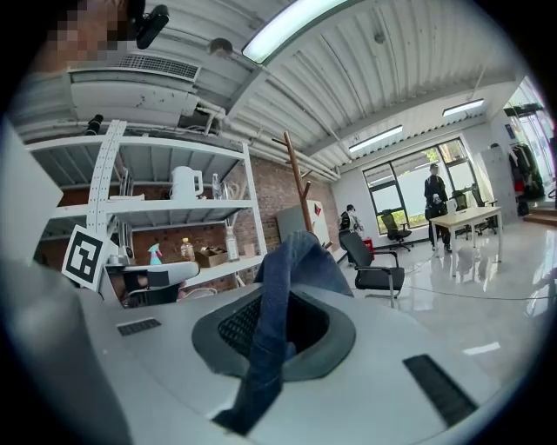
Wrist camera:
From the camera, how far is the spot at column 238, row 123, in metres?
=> The spot at column 238, row 123 lies at roughly 1.73 metres from the camera.
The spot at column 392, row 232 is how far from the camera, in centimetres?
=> Along the camera's viewing axis, the spot at column 392, row 232 is 280 centimetres out.
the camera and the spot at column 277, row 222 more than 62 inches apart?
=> Yes
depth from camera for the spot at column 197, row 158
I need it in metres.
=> The estimated depth of the spot at column 197, row 158 from the camera is 0.90 metres.
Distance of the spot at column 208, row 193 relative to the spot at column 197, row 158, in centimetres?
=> Between the spot at column 197, row 158 and the spot at column 208, row 193, the distance is 57 centimetres.
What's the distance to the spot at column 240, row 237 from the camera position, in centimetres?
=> In this image, the depth of the spot at column 240, row 237 is roughly 160 centimetres.
